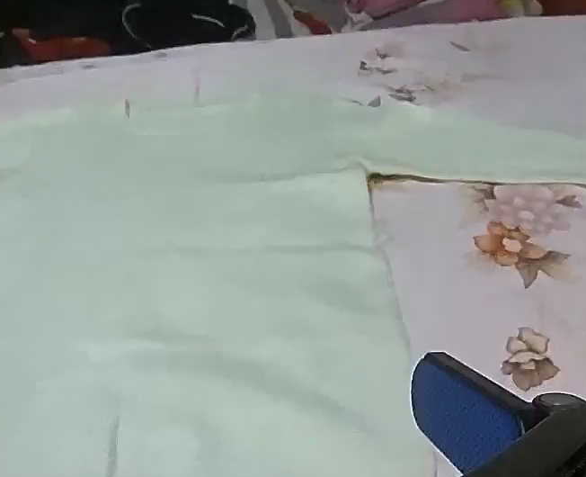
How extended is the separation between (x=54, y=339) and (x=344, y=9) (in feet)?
5.032

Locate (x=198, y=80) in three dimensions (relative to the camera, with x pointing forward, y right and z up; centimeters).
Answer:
(81.8, -11.7, 19.7)

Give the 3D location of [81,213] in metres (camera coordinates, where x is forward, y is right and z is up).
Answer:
(0.580, -0.189, 0.021)

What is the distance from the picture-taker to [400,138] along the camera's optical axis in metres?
0.682

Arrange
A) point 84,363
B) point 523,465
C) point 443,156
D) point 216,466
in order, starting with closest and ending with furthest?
point 523,465 → point 216,466 → point 84,363 → point 443,156

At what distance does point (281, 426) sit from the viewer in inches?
15.35

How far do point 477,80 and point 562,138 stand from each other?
6.47 inches

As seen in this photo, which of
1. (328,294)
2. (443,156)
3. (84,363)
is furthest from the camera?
(443,156)

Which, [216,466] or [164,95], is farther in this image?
[164,95]

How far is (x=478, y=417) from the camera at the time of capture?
0.111 meters

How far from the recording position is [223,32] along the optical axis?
1.680m

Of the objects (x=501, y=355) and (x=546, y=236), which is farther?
(x=546, y=236)

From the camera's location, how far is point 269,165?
642 millimetres

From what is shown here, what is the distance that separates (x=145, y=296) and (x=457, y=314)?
0.228 m

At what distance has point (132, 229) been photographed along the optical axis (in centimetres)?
56.1

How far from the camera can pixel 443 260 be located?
520 millimetres

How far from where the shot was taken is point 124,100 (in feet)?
2.540

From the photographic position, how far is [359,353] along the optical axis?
0.439 metres

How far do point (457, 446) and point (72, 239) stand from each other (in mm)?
484

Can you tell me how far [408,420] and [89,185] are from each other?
38.6 centimetres

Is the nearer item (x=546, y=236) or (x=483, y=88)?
(x=546, y=236)

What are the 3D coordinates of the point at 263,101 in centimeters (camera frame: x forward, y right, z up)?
(76.1, -3.2, 15.7)

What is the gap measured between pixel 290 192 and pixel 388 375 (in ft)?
0.756
